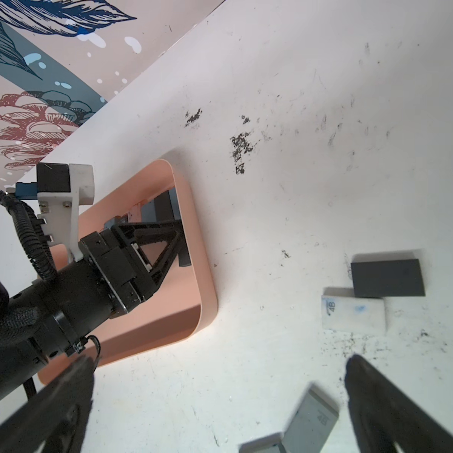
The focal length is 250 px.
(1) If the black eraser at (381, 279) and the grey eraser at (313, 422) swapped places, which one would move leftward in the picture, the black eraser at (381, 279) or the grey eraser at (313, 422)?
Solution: The black eraser
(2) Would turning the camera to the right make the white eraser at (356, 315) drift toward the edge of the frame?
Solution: No
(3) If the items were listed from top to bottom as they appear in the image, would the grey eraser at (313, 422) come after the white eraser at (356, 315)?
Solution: Yes
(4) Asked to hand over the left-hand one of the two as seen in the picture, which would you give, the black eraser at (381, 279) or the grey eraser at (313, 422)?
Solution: The grey eraser
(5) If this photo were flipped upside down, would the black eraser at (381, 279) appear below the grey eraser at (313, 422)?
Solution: Yes
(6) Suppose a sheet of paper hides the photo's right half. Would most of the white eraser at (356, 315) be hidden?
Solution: Yes
